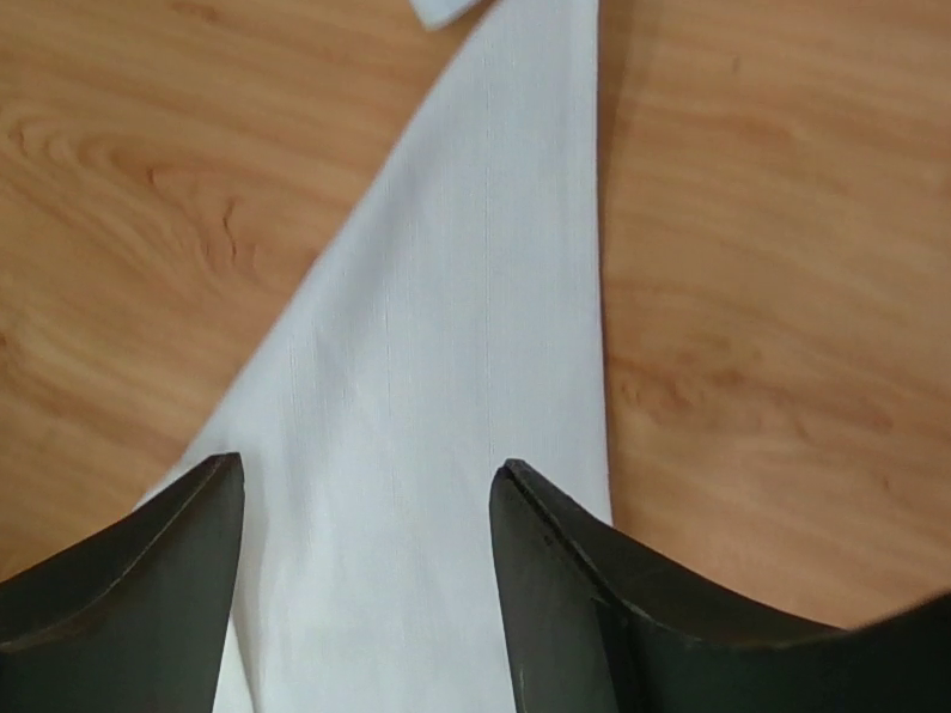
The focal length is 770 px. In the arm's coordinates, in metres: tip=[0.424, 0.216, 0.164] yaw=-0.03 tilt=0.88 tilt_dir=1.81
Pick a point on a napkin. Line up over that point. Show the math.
Napkin: pixel (455, 371)
Going straight down, the gripper lands at: (487, 416)
Gap right in the picture ≈ -0.012 m
Gap up in the picture ≈ 0.017 m
Picture right, in the arm's axes = (cos(yaw), sin(yaw)) = (cos(-0.03), sin(-0.03)) = (1.000, -0.030)
Picture up, in the arm's axes = (-sin(yaw), cos(yaw)) = (0.030, 1.000)
Move = gap right × picture right + gap up × picture up = -0.012 × (1.000, -0.030) + 0.017 × (0.030, 1.000) = (-0.011, 0.017) m
Goal = tip + move = (0.424, 0.216) + (-0.011, 0.017) = (0.413, 0.233) m
Distance to move = √((-0.011)² + 0.017²) = 0.02025 m
Already lined up (within 0.02 m)? 0.02025 ≥ 0.02, so no
